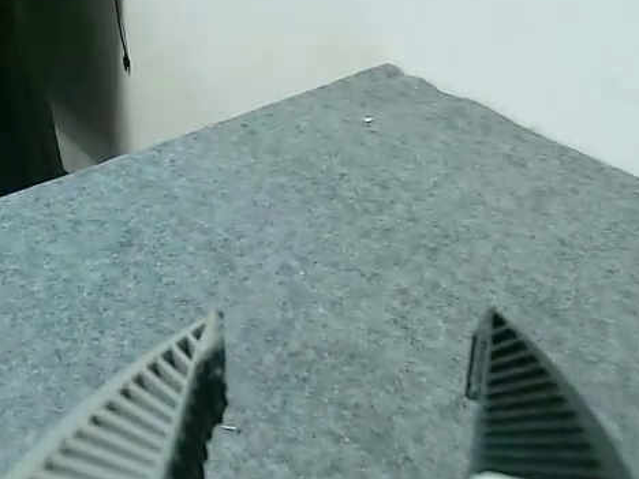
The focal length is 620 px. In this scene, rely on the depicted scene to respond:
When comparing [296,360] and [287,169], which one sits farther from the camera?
[287,169]

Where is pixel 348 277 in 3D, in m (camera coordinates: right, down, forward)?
(0.018, 0.024, 0.386)

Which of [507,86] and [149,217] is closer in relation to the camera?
[149,217]

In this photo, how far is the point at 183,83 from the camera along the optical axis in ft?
3.094

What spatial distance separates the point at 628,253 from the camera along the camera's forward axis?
0.412 m

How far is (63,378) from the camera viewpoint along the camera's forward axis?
319 mm

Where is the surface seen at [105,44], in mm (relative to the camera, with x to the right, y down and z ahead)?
(-381, -348, 1077)

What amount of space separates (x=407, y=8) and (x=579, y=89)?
0.178 metres

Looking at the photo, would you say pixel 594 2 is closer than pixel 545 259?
No

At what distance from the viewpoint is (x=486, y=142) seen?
1.699 ft

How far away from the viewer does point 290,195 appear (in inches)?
17.86

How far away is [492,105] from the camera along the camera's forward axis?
56.4 cm

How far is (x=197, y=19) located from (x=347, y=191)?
506 millimetres

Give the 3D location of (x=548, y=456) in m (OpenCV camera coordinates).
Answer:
(0.031, 0.030, 0.087)

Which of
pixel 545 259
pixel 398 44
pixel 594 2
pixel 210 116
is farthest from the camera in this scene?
pixel 210 116

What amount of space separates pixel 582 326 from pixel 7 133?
0.972m

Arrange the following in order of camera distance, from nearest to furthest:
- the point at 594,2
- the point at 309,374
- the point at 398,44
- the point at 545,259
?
the point at 309,374 → the point at 545,259 → the point at 594,2 → the point at 398,44

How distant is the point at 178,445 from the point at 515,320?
304 millimetres

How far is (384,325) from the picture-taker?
0.356 meters

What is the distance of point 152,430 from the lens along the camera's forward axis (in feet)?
0.300

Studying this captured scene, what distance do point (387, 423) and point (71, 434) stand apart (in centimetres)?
23.6

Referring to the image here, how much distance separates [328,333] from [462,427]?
3.40 inches

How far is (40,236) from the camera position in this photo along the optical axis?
1.343 ft
